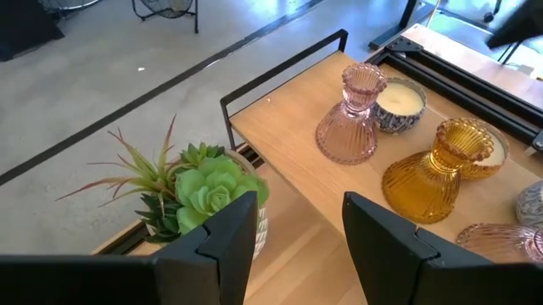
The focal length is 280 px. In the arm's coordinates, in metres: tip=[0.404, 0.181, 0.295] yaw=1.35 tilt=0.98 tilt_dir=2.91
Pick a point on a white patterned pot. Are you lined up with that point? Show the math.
White patterned pot: pixel (529, 208)
Where the gripper would land if lowered vertically: (285, 283)
Gap right in the image ≈ 0.217 m
Gap up in the image ≈ 0.055 m
Image right, in the arm's axes = (cos(yaw), sin(yaw)) = (cos(1.35), sin(1.35)) = (0.219, 0.976)
Image up, in the arm's axes = (-sin(yaw), cos(yaw)) = (-0.976, 0.219)
Move = gap right × image right + gap up × image up = 0.217 × (0.219, 0.976) + 0.055 × (-0.976, 0.219) = (-0.006, 0.224) m
Target = tip + move = (0.404, 0.181) + (-0.006, 0.224) = (0.398, 0.405) m
Length of the move = √((-0.006)² + 0.224²) = 0.224 m
Lined up (within 0.02 m)? 0.224 ≥ 0.02, so no
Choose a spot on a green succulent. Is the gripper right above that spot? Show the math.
Green succulent: pixel (209, 185)
Where the gripper would land if lowered vertically: (285, 283)
Gap right in the image ≈ -0.074 m
Gap up in the image ≈ 0.090 m
Image right, in the arm's axes = (cos(yaw), sin(yaw)) = (cos(1.35), sin(1.35)) = (0.219, 0.976)
Image up, in the arm's axes = (-sin(yaw), cos(yaw)) = (-0.976, 0.219)
Move = gap right × image right + gap up × image up = -0.074 × (0.219, 0.976) + 0.090 × (-0.976, 0.219) = (-0.104, -0.053) m
Target = tip + move = (0.404, 0.181) + (-0.104, -0.053) = (0.300, 0.128) m
Length of the move = √((-0.104)² + (-0.053)²) = 0.117 m
Lined up (within 0.02 m)? 0.117 ≥ 0.02, so no
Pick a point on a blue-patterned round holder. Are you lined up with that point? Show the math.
Blue-patterned round holder: pixel (393, 123)
Where the gripper would land if lowered vertically: (285, 283)
Gap right in the image ≈ 0.121 m
Gap up in the image ≈ 0.155 m
Image right, in the arm's axes = (cos(yaw), sin(yaw)) = (cos(1.35), sin(1.35)) = (0.219, 0.976)
Image up, in the arm's axes = (-sin(yaw), cos(yaw)) = (-0.976, 0.219)
Move = gap right × image right + gap up × image up = 0.121 × (0.219, 0.976) + 0.155 × (-0.976, 0.219) = (-0.125, 0.152) m
Target = tip + move = (0.404, 0.181) + (-0.125, 0.152) = (0.279, 0.333) m
Length of the move = √((-0.125)² + 0.152²) = 0.197 m
Lined up (within 0.02 m)? 0.197 ≥ 0.02, so no
